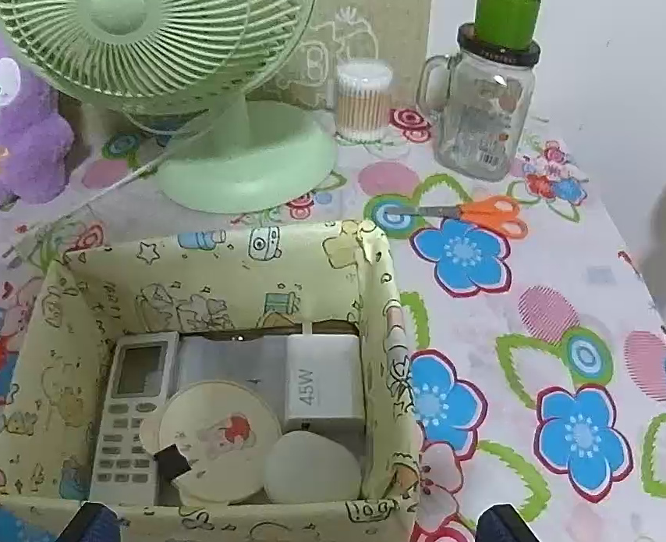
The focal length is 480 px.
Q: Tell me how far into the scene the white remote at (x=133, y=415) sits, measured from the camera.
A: 25.6 cm.
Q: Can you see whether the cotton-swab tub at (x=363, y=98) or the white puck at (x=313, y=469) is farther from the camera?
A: The cotton-swab tub.
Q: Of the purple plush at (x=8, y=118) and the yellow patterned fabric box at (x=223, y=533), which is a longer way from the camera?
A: The purple plush.
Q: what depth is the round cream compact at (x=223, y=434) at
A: 25.0 cm.
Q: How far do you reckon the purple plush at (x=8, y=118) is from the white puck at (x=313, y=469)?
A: 42.1 cm.
